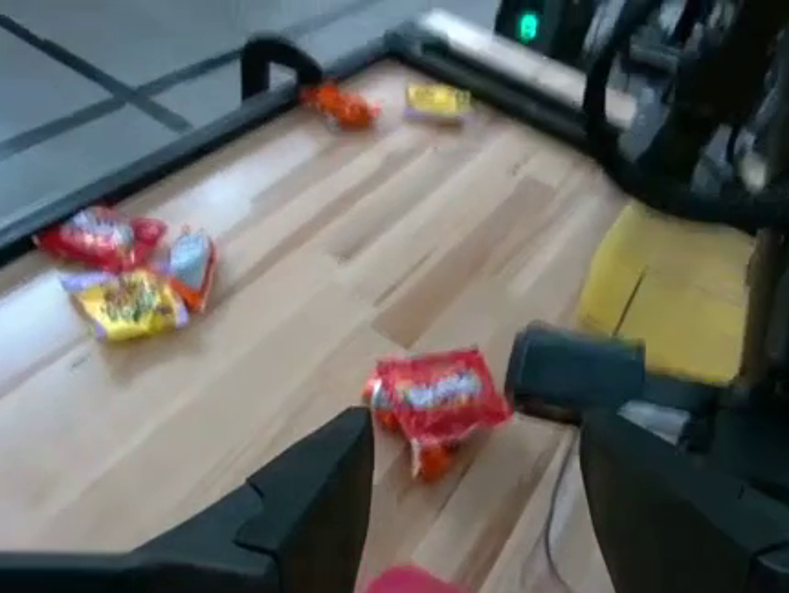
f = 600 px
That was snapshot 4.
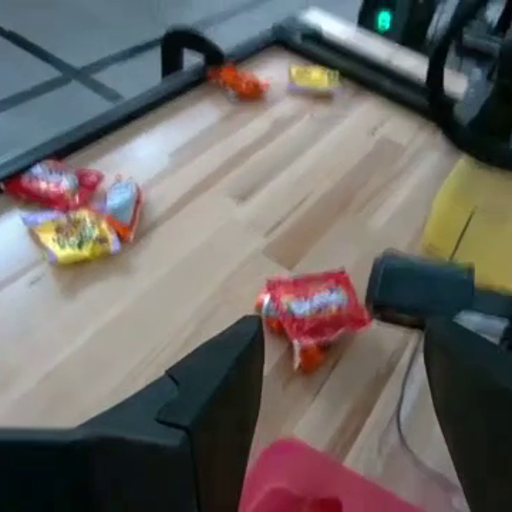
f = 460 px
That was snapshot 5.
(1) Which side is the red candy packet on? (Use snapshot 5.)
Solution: Left.
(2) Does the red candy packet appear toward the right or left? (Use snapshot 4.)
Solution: Left.
